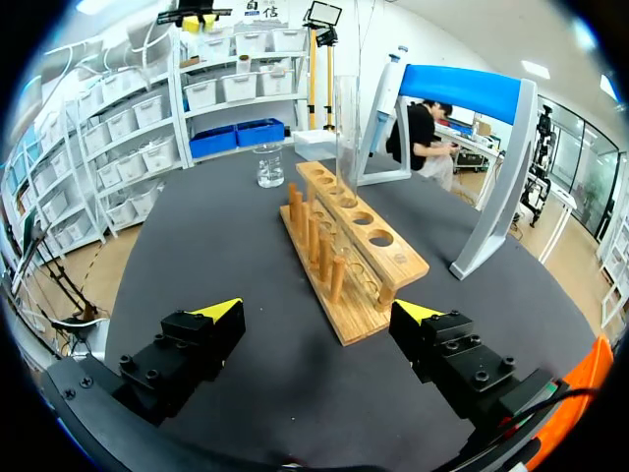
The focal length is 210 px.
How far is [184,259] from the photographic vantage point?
0.857 feet

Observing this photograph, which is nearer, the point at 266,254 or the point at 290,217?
the point at 266,254

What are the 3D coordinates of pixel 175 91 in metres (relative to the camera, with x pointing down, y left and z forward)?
(-1.118, 1.164, 1.098)

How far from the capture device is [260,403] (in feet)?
0.406

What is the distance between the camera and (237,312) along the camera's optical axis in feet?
0.314

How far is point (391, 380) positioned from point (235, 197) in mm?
412

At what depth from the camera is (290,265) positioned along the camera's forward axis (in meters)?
0.256

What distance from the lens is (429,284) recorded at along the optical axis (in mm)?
222

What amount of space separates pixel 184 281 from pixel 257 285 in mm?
106

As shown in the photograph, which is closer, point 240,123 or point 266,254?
point 266,254

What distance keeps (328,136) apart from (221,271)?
18.67 inches

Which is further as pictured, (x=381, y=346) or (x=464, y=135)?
(x=464, y=135)

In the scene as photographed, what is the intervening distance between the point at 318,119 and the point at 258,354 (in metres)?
2.449

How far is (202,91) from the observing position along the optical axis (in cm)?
123.7

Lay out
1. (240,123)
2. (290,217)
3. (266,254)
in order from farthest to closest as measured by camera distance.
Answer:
(240,123) → (290,217) → (266,254)

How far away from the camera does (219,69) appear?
138.9 centimetres

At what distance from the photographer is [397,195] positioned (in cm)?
40.2

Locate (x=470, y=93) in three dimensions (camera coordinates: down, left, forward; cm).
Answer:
(-18.1, -20.3, 17.5)

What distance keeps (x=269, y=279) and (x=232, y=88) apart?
168.2 cm

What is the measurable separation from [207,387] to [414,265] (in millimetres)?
209

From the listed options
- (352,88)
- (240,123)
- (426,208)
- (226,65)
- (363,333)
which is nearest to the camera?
(352,88)

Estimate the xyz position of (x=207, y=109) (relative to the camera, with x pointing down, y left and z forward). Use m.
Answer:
(-0.989, 0.915, 1.325)

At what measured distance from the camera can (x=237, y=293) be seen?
8.64 inches
